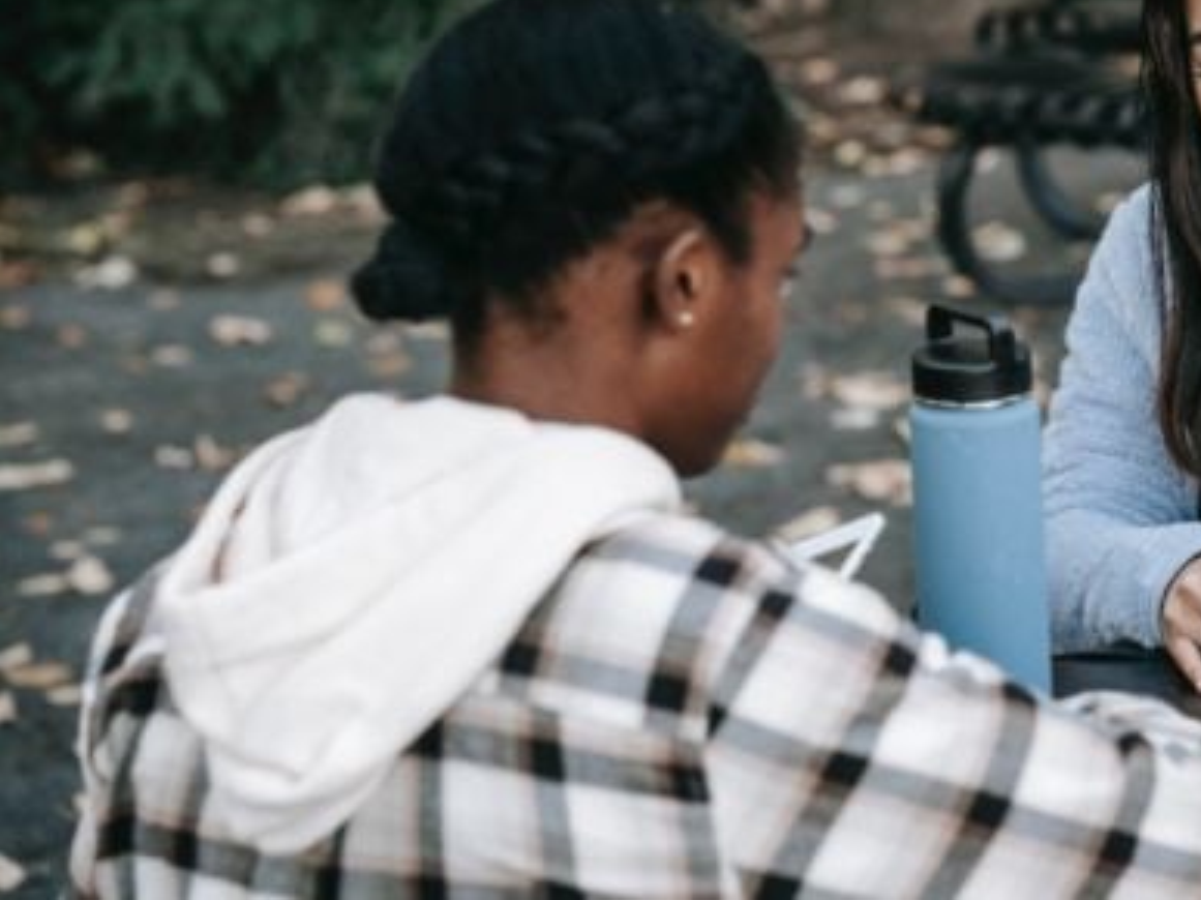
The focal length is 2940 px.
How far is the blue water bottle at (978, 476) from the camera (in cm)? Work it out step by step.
Endpoints: (971, 313), (983, 657)
Real size ≈ 24.2 cm
Size in the image = √((983 − 971)² + (657 − 313)²) = 344 px
Depth = focal length × real size / size in the image = 2940 × 24.2 / 344 = 206.8 cm
